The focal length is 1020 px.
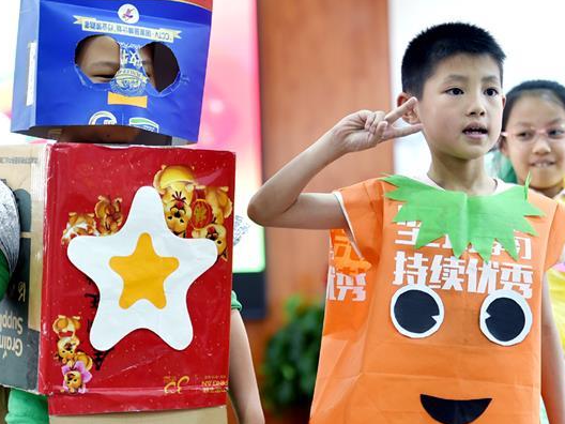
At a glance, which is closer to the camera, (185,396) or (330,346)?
(185,396)

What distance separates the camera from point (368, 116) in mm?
1461

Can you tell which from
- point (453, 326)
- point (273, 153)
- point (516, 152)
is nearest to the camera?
point (453, 326)

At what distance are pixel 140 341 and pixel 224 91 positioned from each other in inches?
161

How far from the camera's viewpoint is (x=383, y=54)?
5526 mm

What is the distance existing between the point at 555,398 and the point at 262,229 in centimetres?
366

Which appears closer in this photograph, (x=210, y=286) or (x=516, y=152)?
(x=210, y=286)

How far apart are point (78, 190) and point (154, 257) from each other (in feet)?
0.44

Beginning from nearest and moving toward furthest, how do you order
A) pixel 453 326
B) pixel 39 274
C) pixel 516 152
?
pixel 39 274, pixel 453 326, pixel 516 152

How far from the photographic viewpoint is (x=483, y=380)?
1541 mm

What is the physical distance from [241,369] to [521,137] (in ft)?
3.68

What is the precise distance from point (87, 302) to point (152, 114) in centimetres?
29

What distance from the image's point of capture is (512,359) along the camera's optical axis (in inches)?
61.2

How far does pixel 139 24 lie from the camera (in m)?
1.41

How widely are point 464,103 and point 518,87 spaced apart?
2.73 ft

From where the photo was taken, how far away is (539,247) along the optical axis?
5.33ft

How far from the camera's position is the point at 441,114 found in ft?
5.32

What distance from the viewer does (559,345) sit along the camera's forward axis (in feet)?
5.60

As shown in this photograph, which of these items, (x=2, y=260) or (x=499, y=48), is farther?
(x=499, y=48)

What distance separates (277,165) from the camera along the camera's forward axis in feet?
17.7

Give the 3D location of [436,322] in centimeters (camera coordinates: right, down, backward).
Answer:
(23, 17, -154)

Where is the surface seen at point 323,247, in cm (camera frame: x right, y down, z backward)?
(22, 19, -545)

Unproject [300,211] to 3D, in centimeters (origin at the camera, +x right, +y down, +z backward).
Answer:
(3, 0, -155)
